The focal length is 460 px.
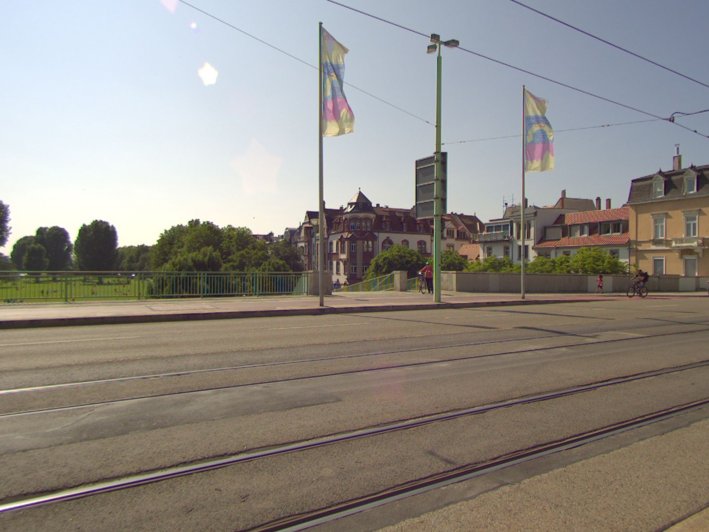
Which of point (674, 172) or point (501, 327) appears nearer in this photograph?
point (501, 327)

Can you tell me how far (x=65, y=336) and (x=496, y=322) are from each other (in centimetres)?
1013

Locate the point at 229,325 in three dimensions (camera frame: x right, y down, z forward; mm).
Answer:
(-3106, 1407, 11348)

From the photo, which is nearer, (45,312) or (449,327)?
(449,327)

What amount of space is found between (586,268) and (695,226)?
13.5 metres

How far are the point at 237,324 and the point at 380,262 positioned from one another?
183 feet

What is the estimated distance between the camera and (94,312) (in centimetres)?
1234

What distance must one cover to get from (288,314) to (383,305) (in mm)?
4453

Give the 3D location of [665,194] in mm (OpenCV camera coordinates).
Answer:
(29502, -6536, 45171)

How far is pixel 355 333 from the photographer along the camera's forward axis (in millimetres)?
10223

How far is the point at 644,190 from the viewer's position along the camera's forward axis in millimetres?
47325

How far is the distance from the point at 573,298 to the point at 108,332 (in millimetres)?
21011

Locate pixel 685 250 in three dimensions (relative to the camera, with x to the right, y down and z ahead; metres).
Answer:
(30.51, -1.40, 43.86)

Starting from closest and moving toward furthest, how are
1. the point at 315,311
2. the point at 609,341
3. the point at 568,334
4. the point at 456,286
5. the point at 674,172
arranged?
the point at 609,341, the point at 568,334, the point at 315,311, the point at 456,286, the point at 674,172

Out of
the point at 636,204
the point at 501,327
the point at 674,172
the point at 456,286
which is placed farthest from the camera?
the point at 636,204

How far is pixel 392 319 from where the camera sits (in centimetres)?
1281

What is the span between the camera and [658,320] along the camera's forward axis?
12.8 metres

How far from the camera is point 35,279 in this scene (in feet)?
52.0

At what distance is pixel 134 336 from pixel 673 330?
11.9m

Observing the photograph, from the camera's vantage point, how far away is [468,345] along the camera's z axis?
8.34m

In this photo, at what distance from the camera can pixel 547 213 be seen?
6104 centimetres

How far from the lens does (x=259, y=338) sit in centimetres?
917

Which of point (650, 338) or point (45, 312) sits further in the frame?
point (45, 312)
